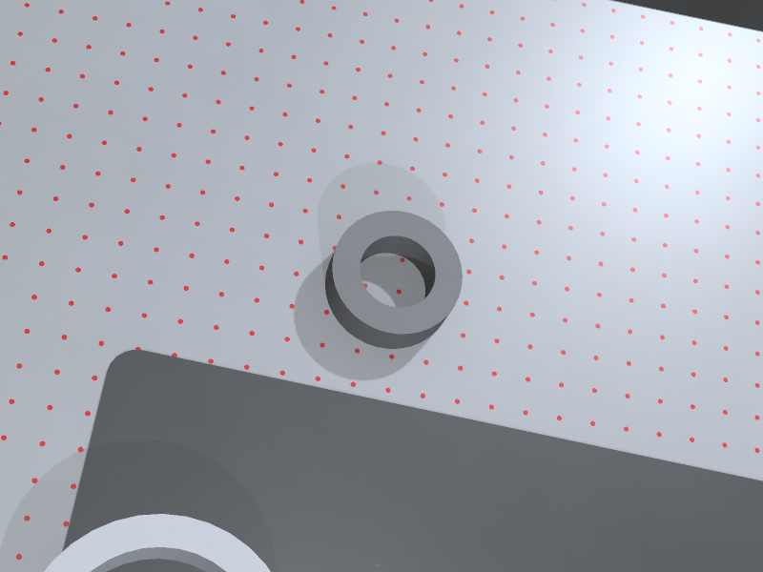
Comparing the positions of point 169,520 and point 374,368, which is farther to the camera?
point 374,368

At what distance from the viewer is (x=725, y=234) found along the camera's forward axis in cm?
63.8

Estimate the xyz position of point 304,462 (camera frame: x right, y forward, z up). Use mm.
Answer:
(-31, 561, -71)

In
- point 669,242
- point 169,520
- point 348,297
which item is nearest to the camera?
point 169,520

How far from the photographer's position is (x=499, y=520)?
56.8 cm

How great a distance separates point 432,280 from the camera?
0.587 metres

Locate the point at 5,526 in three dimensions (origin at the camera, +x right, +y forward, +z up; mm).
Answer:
(-143, 531, -91)

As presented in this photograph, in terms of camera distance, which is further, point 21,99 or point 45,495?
point 21,99

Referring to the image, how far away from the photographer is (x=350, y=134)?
619mm

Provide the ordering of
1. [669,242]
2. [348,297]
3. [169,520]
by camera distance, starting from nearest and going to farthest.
[169,520] < [348,297] < [669,242]

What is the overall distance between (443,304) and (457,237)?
0.147 feet

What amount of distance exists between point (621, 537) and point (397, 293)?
0.138m

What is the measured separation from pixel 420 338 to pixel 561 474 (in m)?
0.081

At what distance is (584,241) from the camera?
623 mm

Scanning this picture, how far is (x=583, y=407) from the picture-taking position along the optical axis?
23.38 inches

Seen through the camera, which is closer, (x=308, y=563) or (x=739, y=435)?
(x=308, y=563)

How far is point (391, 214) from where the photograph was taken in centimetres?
58.8

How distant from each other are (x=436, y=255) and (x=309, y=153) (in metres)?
0.076

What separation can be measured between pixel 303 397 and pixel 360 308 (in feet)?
0.141

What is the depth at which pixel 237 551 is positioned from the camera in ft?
1.704

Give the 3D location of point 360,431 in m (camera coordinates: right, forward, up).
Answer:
(-0.008, 0.571, -0.059)

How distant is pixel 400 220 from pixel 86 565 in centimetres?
19.0

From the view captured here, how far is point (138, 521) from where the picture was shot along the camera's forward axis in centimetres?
51.6
